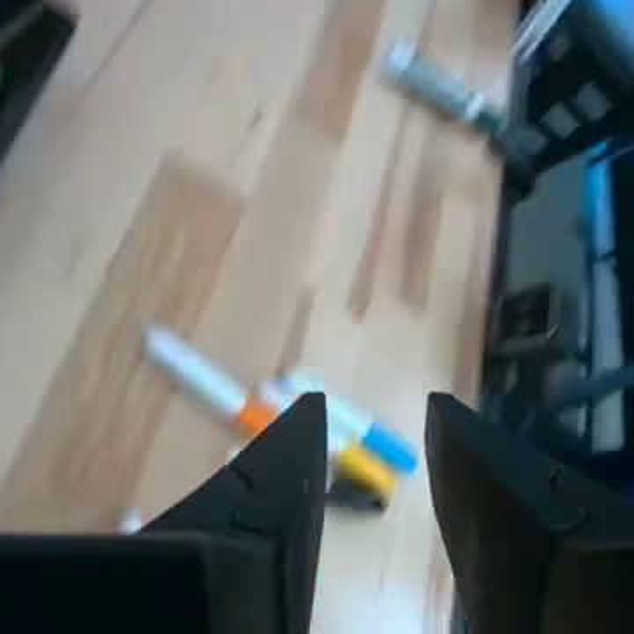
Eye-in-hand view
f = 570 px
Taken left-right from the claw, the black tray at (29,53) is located 4.6 in left.
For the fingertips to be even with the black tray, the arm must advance 5.0 in.
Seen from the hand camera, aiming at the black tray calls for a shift up.
